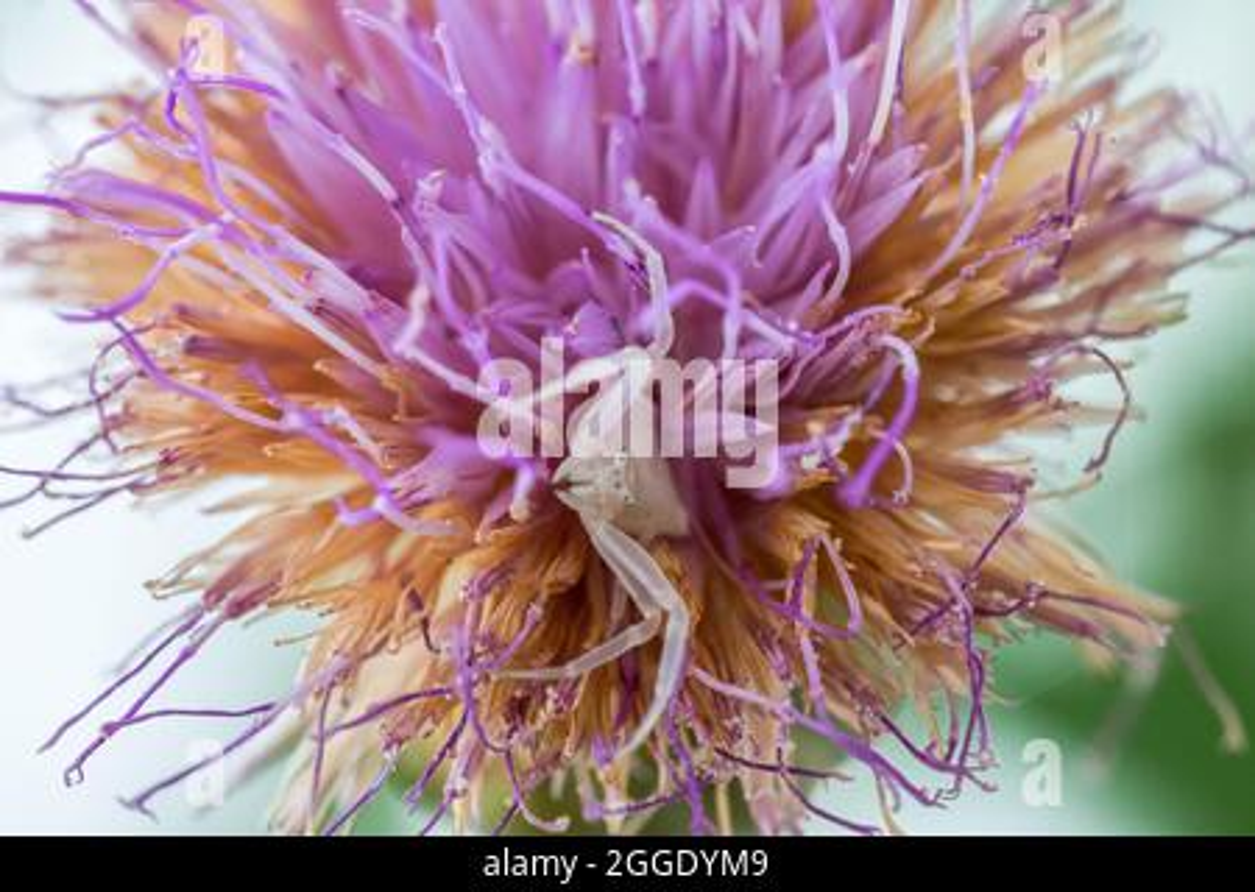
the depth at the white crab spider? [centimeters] 8.7 cm
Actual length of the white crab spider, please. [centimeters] 1.8 cm
